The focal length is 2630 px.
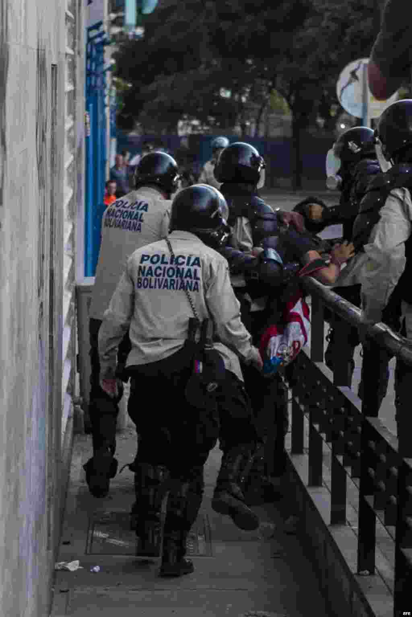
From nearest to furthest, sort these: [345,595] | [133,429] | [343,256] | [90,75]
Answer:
[345,595], [343,256], [133,429], [90,75]

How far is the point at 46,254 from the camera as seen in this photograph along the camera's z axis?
896 cm

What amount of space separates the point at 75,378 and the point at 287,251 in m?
4.12

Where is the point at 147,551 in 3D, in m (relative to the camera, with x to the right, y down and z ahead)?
(-0.26, 1.10, 11.92)

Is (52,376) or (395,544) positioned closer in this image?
(395,544)

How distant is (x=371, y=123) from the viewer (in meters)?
41.7

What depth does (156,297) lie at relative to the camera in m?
11.1

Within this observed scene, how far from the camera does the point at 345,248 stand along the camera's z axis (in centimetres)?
1235

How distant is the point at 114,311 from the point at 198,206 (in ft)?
1.98

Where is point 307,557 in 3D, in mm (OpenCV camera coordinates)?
(473, 1158, 12220)

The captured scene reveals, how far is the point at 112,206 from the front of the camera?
13571 millimetres

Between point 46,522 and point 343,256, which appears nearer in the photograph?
point 46,522

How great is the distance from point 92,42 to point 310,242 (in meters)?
15.2

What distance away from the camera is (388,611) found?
8736mm

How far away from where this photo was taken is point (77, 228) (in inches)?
751

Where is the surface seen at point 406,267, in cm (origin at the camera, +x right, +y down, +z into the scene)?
(78, -16, 1019)

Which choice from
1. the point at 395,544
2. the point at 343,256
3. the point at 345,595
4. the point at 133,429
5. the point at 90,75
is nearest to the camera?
the point at 395,544

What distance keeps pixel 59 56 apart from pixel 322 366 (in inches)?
89.1

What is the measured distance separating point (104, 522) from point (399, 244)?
396cm

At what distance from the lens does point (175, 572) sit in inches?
452

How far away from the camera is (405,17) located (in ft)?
51.5

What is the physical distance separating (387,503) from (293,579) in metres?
2.97
